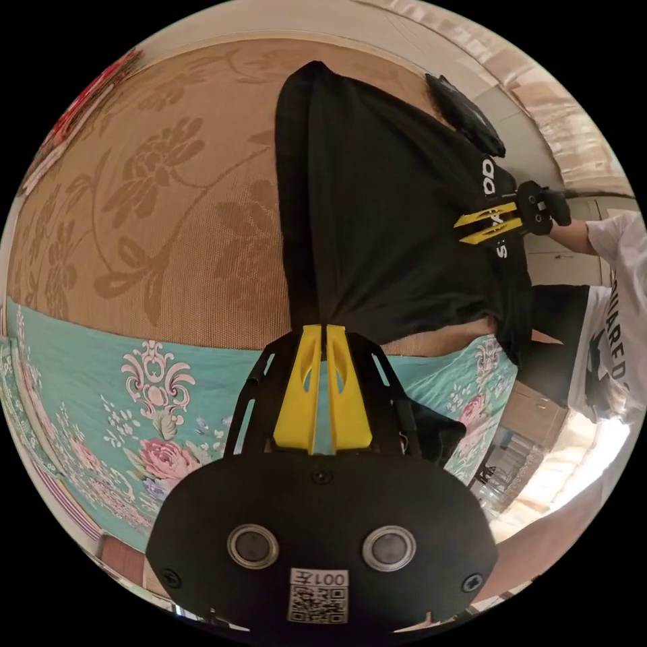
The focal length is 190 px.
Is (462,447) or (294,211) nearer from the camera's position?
(294,211)

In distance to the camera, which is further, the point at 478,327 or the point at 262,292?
the point at 478,327

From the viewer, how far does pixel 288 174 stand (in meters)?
0.222

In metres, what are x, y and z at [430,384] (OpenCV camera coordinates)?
(0.217, 0.115, 0.355)

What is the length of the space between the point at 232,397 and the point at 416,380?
0.320 metres

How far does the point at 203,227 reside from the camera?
20.8 centimetres

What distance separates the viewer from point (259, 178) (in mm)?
214

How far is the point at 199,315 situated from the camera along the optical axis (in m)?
0.226

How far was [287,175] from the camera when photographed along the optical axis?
0.222 m

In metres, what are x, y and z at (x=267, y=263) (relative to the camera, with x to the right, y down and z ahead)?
(-0.082, -0.091, 0.243)

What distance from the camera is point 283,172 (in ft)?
0.722

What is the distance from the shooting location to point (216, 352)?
0.237 metres

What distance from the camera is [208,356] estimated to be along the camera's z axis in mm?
234

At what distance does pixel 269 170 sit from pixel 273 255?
0.138 meters

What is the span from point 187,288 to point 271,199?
0.561 feet

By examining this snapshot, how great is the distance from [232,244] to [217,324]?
0.364 ft

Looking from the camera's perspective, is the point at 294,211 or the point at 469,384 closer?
the point at 294,211

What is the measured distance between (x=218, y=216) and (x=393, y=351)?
34.6 cm

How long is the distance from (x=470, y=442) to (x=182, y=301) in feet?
2.816

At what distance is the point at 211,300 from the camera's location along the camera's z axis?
22.9cm

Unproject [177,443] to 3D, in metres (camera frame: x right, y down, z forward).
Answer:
(-0.256, 0.194, 0.228)
